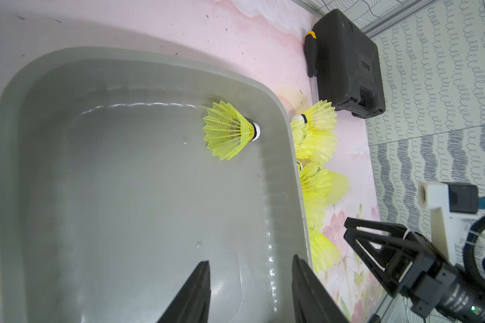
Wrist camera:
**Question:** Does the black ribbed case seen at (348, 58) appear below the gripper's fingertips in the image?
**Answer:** No.

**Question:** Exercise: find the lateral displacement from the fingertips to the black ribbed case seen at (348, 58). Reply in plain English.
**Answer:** The side offset from the fingertips to the black ribbed case seen at (348, 58) works out to 20.3 cm right.

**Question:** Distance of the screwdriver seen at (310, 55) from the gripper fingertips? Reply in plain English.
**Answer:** The screwdriver seen at (310, 55) is located 42.4 cm from the end effector's fingertips.

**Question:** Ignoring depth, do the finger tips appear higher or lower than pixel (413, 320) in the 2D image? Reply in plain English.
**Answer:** The finger tips are higher in the 2D image.

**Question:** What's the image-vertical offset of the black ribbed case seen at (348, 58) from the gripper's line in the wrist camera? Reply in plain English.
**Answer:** In the tool frame, the up-or-down offset from the tool line to the black ribbed case seen at (348, 58) is 9.5 cm up.

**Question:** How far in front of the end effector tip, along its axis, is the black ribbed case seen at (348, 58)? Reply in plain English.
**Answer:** The forward distance from the fingertips along the gripper's axis to the black ribbed case seen at (348, 58) is 38.8 cm.

